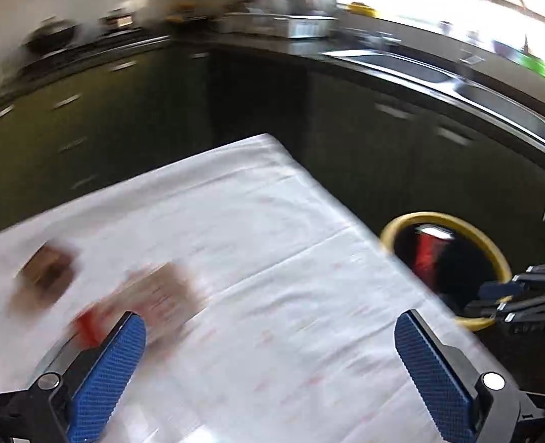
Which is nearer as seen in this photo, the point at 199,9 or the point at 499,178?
the point at 499,178

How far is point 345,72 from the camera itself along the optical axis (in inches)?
32.24

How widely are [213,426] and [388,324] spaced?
19.6 centimetres

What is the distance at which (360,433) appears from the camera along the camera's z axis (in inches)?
8.23

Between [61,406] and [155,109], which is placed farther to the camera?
[155,109]

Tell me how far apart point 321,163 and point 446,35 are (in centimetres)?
78.6

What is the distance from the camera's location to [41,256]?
0.31 m

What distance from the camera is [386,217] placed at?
0.96m

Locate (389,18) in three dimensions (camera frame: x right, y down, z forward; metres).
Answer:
(0.526, -0.907, 1.103)

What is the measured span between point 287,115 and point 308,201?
2.384ft

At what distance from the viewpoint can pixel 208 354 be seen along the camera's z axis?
264mm

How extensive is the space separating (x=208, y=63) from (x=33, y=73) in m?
0.92

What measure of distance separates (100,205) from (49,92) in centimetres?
113.5

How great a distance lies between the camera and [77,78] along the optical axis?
1103 mm

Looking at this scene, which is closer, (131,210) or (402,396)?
(402,396)

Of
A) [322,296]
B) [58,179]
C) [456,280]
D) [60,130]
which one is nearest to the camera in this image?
[322,296]

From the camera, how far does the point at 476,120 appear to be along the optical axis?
1.973ft

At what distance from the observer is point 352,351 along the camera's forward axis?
270 mm

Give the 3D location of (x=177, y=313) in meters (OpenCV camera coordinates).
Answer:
(-0.081, 0.079, 0.252)

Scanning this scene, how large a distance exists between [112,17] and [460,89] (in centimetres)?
163.9

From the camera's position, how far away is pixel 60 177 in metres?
1.26

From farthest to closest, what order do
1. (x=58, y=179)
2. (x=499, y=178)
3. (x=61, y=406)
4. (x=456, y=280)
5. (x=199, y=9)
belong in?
(x=199, y=9)
(x=58, y=179)
(x=499, y=178)
(x=456, y=280)
(x=61, y=406)

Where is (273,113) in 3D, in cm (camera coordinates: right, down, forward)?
(0.3, -40.8, 112.5)
